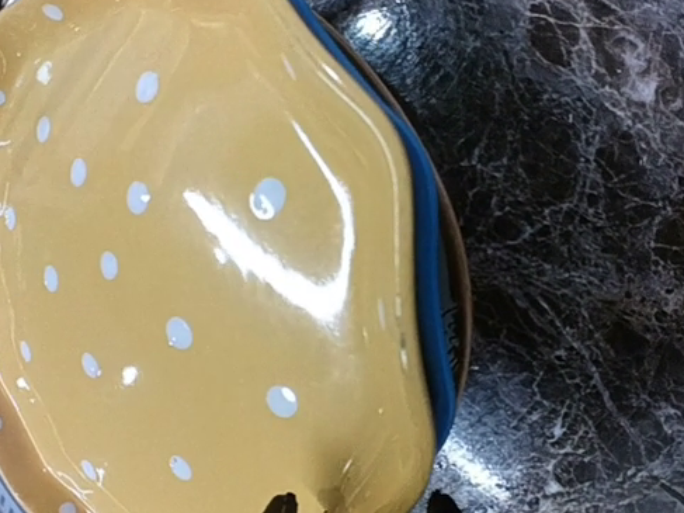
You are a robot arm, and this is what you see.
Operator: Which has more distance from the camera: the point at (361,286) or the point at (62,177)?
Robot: the point at (62,177)
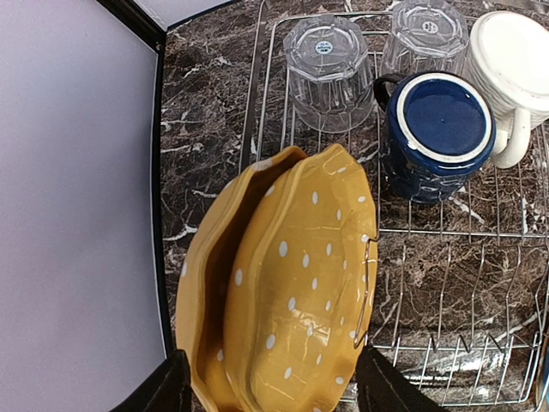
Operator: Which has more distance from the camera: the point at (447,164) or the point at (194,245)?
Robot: the point at (447,164)
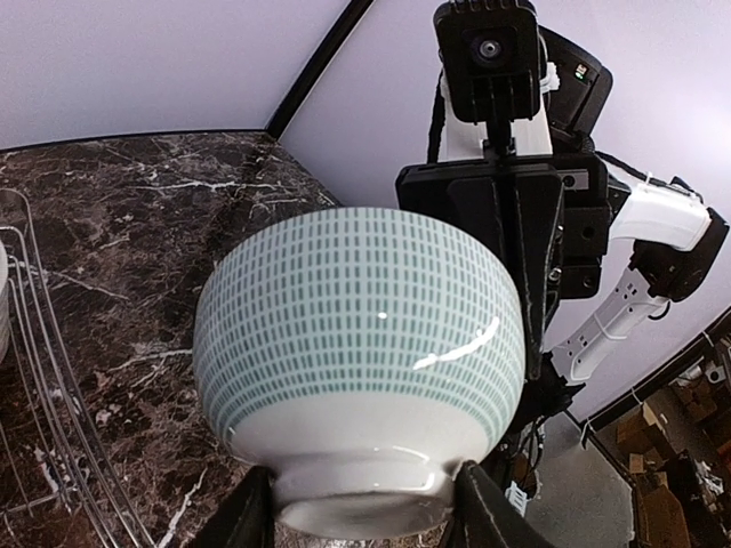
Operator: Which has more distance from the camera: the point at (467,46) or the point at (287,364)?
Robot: the point at (467,46)
